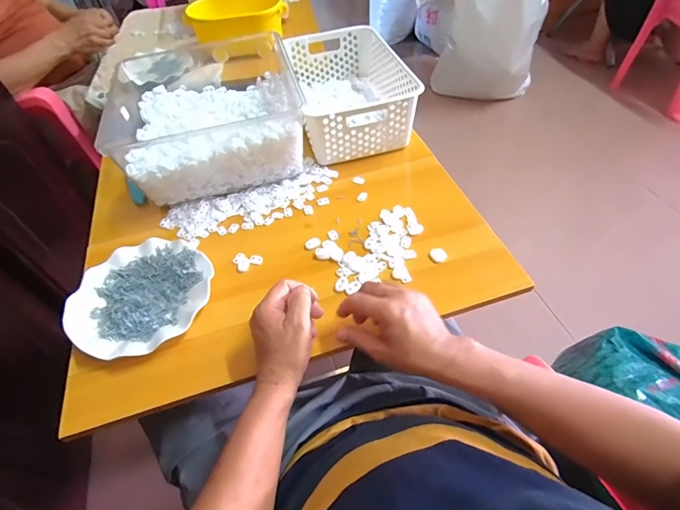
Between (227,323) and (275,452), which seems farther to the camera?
(227,323)

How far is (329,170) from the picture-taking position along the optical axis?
0.678m

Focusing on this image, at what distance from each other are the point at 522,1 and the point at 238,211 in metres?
1.247

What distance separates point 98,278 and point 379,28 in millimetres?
2076

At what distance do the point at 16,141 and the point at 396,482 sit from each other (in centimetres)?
103.7

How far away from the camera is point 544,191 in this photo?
154.2 cm

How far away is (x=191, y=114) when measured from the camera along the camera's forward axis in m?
0.710

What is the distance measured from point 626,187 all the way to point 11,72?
6.191 feet

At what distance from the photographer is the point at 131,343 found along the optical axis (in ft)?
1.556

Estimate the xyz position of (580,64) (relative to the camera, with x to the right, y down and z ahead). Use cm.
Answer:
(117.0, -92.6, 186.1)

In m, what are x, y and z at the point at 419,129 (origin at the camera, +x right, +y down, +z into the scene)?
(0.357, -0.562, 1.711)

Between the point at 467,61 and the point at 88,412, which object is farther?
the point at 467,61

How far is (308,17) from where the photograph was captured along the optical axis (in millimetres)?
1138

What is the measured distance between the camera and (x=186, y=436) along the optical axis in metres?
0.499

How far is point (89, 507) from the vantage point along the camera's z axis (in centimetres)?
79.5

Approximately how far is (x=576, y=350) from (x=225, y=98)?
836mm

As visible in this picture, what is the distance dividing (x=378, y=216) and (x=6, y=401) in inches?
29.33

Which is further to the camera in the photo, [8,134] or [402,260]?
[8,134]

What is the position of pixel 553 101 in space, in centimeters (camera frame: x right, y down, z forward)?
(92.2, -66.2, 165.2)

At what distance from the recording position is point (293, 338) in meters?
0.398

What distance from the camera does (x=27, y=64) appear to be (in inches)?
38.63

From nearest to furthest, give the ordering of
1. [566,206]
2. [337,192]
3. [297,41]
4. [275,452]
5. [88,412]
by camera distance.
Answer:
1. [275,452]
2. [88,412]
3. [337,192]
4. [297,41]
5. [566,206]

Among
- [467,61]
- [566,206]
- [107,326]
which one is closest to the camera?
[107,326]
